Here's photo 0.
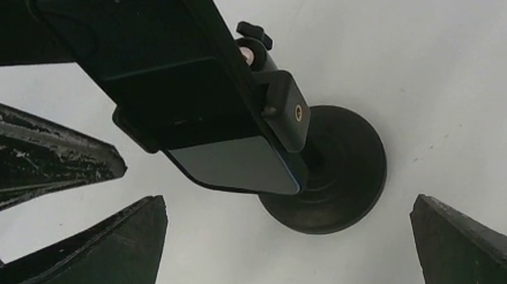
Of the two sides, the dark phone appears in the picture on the left.
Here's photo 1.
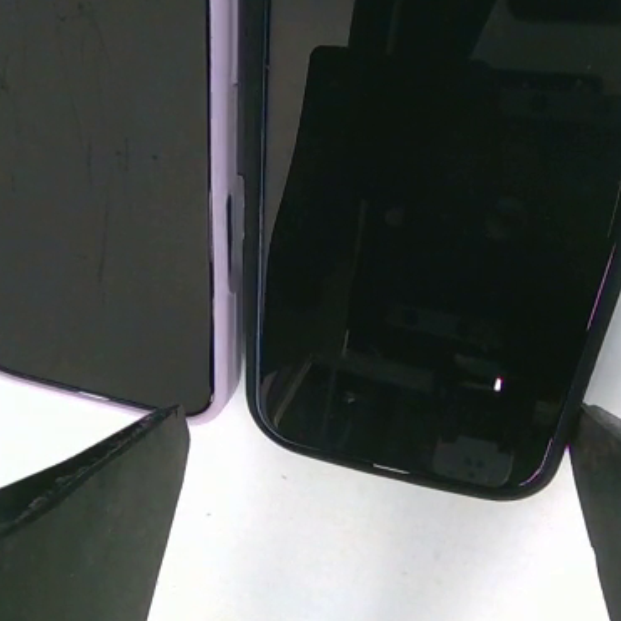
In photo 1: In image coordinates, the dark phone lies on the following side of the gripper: right.
